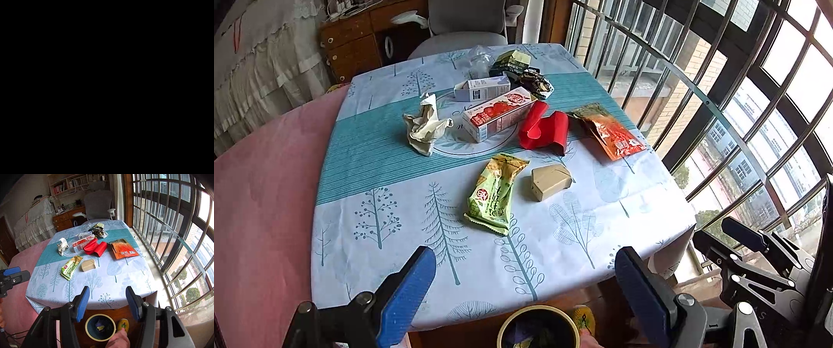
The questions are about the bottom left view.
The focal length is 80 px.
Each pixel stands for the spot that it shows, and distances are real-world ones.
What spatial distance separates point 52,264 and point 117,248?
357mm

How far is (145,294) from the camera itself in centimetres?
24.9

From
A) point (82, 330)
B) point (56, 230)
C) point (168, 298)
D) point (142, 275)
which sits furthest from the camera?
point (56, 230)

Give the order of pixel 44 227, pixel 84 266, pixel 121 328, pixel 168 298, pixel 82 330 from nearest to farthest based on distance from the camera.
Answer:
pixel 84 266 < pixel 168 298 < pixel 121 328 < pixel 82 330 < pixel 44 227

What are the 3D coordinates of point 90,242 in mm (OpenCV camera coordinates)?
(-81, -90, 393)

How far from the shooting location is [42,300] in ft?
0.853

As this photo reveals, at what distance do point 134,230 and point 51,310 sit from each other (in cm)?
135.8

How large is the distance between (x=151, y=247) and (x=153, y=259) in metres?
0.163

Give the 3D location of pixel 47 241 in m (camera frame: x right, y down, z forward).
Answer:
(-0.800, -0.273, 0.887)

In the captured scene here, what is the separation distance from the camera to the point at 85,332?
2.024ft

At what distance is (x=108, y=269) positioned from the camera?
1.093ft

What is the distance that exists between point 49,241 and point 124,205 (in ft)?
3.854

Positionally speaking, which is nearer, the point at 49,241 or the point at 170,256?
the point at 170,256

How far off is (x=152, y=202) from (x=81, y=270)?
32.82 inches

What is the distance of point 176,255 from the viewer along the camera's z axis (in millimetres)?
433

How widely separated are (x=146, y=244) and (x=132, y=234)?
30.1 centimetres

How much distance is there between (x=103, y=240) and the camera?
1.555 feet

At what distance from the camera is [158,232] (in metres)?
0.703

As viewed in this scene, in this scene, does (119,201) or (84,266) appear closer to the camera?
(84,266)

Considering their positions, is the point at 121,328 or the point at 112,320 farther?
the point at 121,328

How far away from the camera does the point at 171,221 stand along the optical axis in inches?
16.57

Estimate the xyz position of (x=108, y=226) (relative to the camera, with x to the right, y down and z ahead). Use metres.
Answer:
(0.008, -0.272, 0.610)

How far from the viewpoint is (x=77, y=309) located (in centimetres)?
6.8
